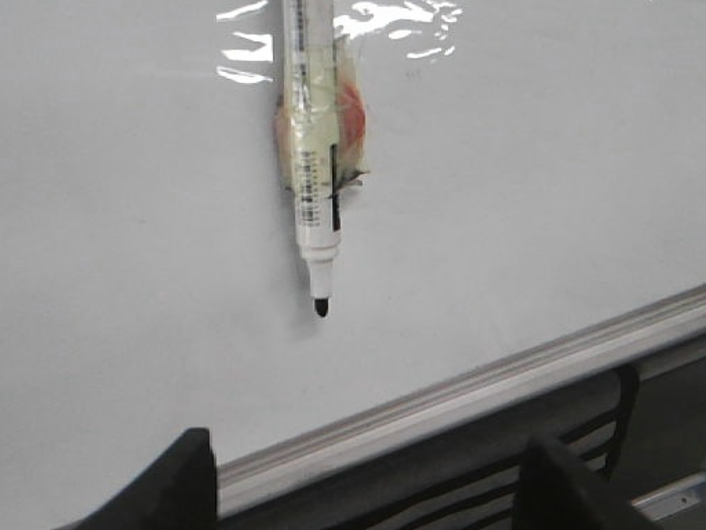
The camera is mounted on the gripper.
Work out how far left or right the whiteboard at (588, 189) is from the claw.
right by 8.7 cm
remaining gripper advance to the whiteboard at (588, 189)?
16.0 cm
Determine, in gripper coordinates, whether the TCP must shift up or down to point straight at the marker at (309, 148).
up
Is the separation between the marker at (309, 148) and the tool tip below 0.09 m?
no
